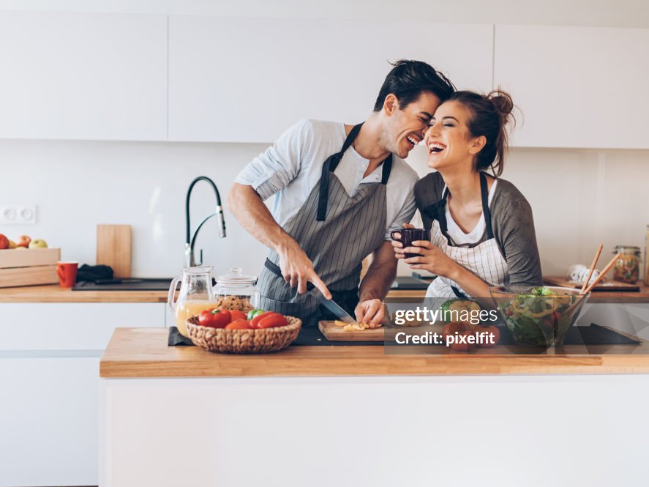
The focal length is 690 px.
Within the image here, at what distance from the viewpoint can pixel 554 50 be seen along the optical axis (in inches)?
129

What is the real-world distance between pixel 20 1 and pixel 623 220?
3.31 m

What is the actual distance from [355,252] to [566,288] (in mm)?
858

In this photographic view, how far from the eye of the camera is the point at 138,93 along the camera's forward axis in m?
3.11

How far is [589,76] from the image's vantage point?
329cm

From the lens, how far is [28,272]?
10.4ft

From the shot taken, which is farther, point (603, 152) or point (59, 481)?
point (603, 152)

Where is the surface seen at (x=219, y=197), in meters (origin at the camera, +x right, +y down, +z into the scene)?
(-0.49, -0.21, 3.21)

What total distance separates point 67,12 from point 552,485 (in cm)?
271

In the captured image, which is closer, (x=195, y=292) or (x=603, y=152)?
(x=195, y=292)

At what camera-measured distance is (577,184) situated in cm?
374

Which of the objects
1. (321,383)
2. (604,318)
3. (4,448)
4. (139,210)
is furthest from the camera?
(139,210)

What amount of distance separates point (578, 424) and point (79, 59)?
8.29 feet

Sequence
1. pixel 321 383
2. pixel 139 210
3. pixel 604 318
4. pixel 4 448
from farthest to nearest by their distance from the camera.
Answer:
pixel 139 210
pixel 4 448
pixel 604 318
pixel 321 383

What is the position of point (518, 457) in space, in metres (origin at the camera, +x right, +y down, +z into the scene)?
(0.48, 0.52, 1.71)

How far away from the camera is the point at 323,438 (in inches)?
65.4

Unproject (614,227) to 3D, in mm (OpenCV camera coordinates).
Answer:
(1559, -87, 3762)

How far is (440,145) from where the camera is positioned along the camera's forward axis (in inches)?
90.6

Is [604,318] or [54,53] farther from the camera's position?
[54,53]

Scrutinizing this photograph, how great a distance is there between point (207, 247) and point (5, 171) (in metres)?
1.08

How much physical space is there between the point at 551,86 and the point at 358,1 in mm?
1054

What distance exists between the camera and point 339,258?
2.49m

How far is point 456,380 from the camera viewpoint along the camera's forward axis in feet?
5.55
